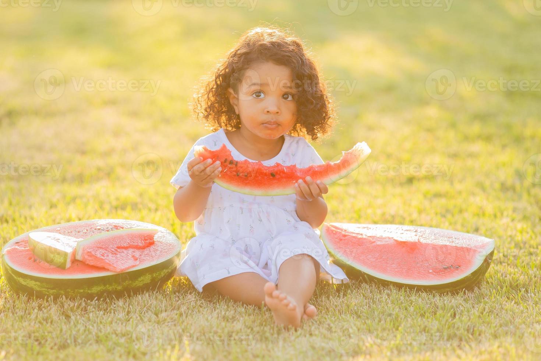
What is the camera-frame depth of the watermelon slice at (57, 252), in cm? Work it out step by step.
Edge pixels: (28, 241), (75, 253)
Real span across the view ~ 29.1 cm
Span in the image = sqrt((75 - 28)**2 + (253 - 241)**2) = 49 px
Focal length ~ 510 px
Depth = focal length * real span / span in the image = 510 * 29.1 / 49 = 302.9 cm
